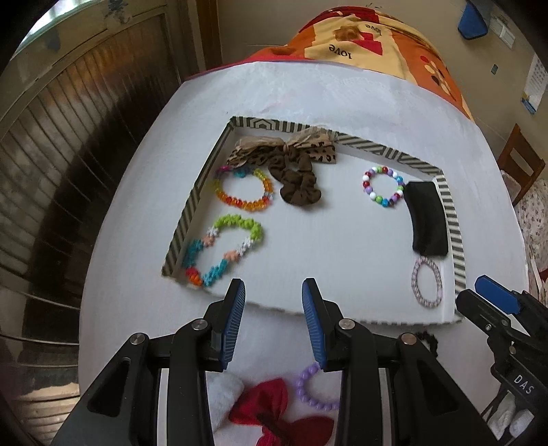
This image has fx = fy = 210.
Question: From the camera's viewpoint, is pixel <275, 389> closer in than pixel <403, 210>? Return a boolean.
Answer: True

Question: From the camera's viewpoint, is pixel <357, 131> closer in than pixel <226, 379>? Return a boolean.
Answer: False

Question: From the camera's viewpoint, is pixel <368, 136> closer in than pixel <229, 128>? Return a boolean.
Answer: False

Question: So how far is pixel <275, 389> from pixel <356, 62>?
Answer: 55 cm

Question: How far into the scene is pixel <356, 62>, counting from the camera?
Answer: 31 cm

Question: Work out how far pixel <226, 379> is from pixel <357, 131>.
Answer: 38 cm

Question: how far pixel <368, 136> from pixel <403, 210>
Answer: 14 cm

